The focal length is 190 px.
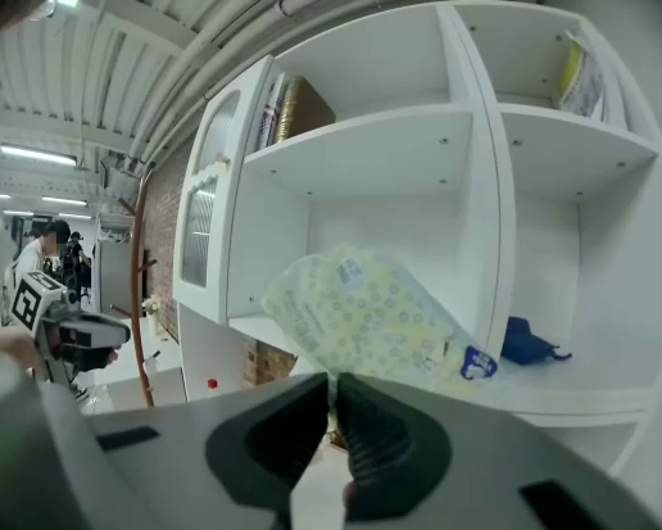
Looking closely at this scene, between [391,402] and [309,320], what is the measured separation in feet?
0.201

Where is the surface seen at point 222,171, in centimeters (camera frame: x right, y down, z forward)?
(-22.2, -19.6, 35.1)

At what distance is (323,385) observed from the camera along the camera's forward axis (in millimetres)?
93

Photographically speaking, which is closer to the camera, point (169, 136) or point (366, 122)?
point (366, 122)

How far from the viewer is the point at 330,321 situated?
0.106 meters

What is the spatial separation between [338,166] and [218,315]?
1.170ft

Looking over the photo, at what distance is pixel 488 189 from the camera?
161mm

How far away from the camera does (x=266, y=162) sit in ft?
1.106

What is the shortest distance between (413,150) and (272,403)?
338 mm

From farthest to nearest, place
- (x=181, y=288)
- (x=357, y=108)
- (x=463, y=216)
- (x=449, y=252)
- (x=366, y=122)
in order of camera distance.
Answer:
(x=357, y=108), (x=181, y=288), (x=449, y=252), (x=463, y=216), (x=366, y=122)

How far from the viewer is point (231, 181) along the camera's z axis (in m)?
0.333

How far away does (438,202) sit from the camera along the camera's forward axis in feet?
1.273

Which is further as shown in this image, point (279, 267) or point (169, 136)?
point (169, 136)

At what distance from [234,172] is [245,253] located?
161 millimetres

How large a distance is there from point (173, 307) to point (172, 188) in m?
1.112

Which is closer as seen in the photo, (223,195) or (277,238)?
(223,195)

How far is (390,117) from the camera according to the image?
0.206 m

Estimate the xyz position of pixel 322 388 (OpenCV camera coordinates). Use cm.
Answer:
(-0.4, 6.5, 9.1)

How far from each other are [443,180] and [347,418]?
1.334 feet

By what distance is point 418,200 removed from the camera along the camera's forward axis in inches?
16.11

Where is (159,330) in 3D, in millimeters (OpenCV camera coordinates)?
(-1492, 548, 1301)

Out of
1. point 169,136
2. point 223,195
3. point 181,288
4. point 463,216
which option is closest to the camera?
point 463,216

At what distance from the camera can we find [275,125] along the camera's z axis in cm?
35.6
